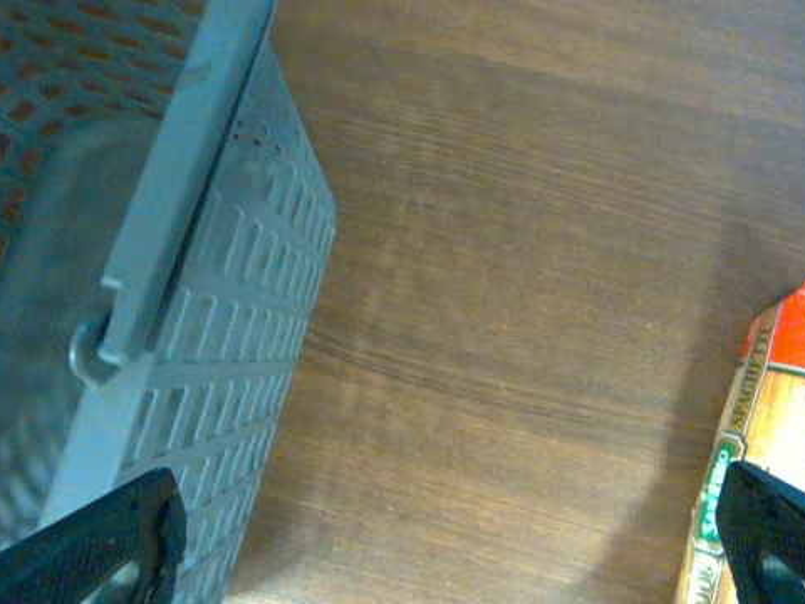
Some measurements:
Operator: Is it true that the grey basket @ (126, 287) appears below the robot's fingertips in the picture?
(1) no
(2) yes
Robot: 1
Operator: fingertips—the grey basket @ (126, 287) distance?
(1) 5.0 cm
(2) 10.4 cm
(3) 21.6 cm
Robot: 2
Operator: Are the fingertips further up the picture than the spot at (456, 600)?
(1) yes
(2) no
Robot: 1
